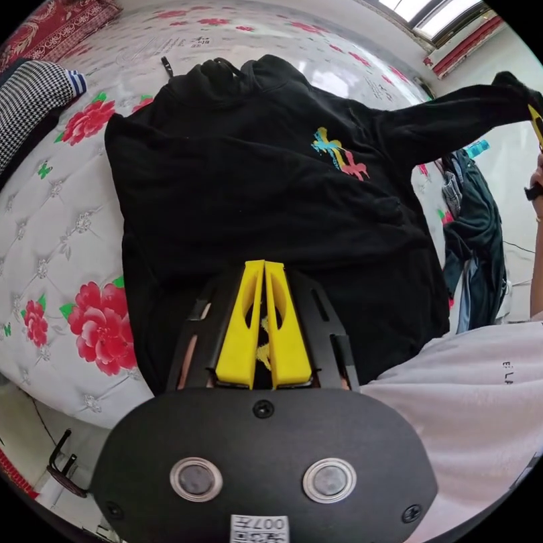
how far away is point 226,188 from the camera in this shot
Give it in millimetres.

Looks like 250 millimetres.

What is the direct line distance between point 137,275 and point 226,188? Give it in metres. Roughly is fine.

I get 0.18 metres.

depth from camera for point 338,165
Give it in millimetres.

Depth: 326 millimetres.

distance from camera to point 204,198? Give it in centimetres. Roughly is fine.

The camera is 24 centimetres from point 204,198.

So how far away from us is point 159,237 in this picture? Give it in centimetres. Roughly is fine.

22 centimetres from the camera.

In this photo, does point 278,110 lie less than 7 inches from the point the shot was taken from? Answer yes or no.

No.

